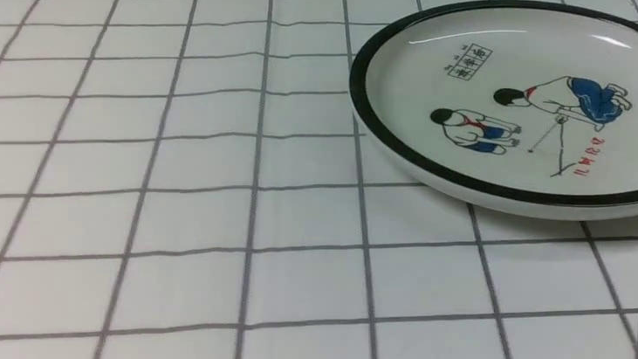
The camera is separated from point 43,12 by 50 centimetres.
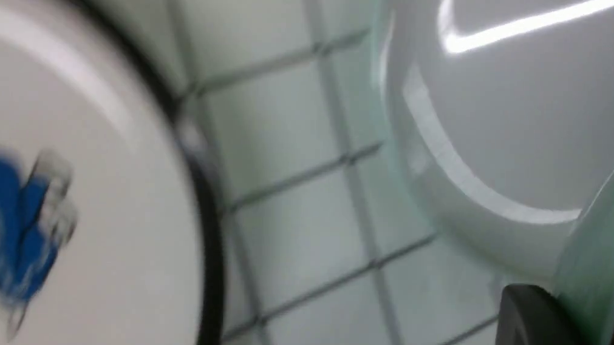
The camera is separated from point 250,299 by 20 centimetres.
